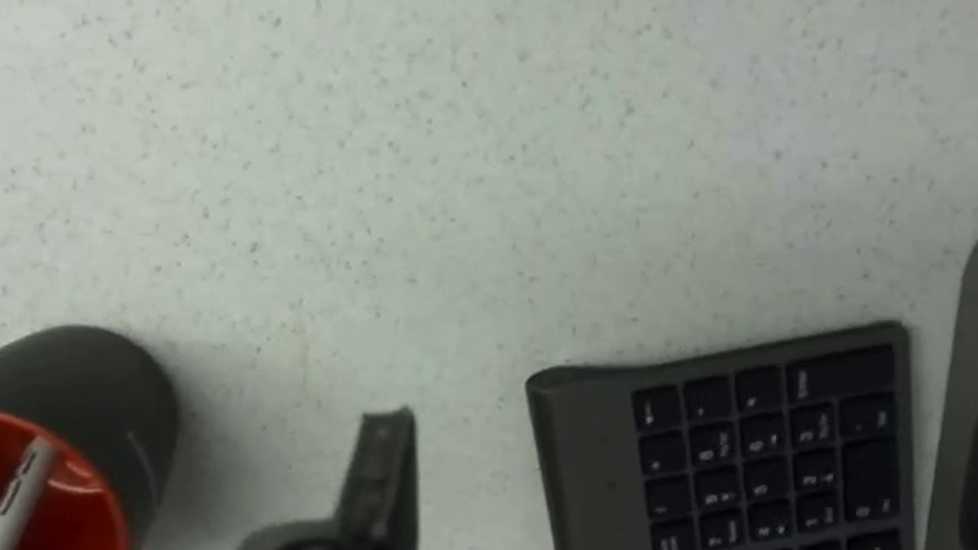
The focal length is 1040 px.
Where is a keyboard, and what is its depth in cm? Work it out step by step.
Position in the image: (724, 459)
Endpoints: (552, 522), (911, 501)
Size in pixels = √((911 − 552)² + (522 − 501)²) = 360 px
Real size ≈ 13.7 cm
Depth = focal length × real size / size in pixels = 1040 × 13.7 / 360 = 39.6 cm
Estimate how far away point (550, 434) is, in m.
0.38
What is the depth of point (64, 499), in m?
0.39
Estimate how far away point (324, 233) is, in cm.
37.2
